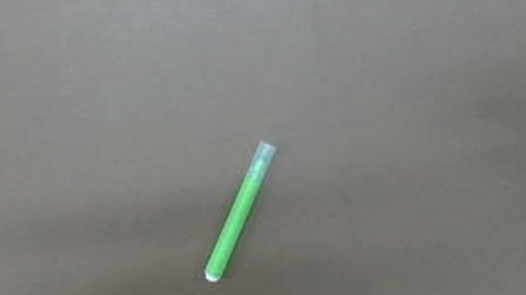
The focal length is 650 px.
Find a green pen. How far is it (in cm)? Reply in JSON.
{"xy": [250, 188], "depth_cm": 56.8}
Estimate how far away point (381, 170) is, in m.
0.567
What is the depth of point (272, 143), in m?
0.570
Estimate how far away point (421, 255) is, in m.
0.573
